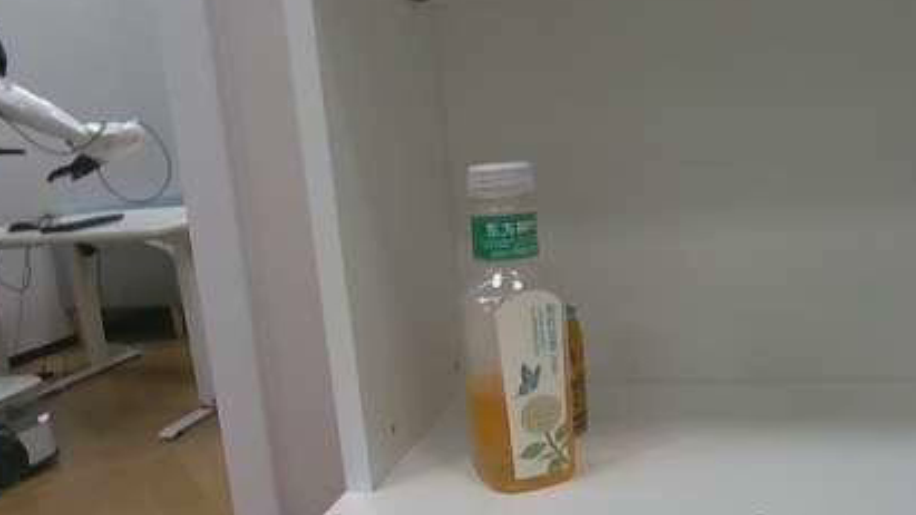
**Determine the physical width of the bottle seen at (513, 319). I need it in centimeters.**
6.2 centimeters

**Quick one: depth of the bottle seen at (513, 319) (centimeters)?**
52.9 centimeters

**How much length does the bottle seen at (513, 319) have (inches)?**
8.0 inches

